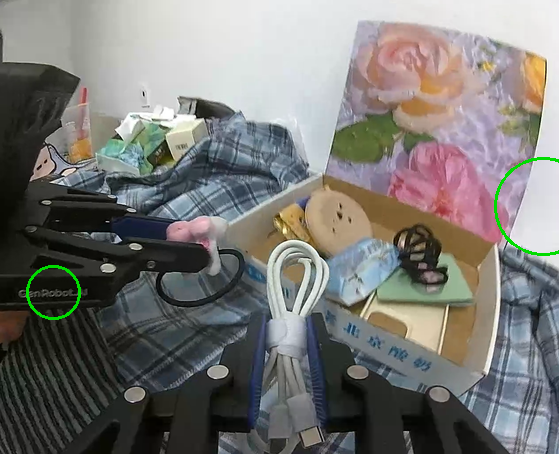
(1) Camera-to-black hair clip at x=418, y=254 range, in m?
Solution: 0.216 metres.
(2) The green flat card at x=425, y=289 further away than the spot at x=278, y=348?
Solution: Yes.
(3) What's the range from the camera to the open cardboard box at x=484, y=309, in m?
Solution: 0.182 metres.
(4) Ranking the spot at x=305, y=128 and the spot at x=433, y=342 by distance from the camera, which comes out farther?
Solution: The spot at x=305, y=128.
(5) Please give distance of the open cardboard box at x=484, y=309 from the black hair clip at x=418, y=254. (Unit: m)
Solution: 0.083 metres.
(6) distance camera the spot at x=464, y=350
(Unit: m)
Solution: 0.169 metres.
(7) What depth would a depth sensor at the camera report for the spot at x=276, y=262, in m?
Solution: 0.135 metres.
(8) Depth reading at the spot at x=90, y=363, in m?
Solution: 0.135 metres.
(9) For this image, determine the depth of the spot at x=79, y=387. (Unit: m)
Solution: 0.117 metres.
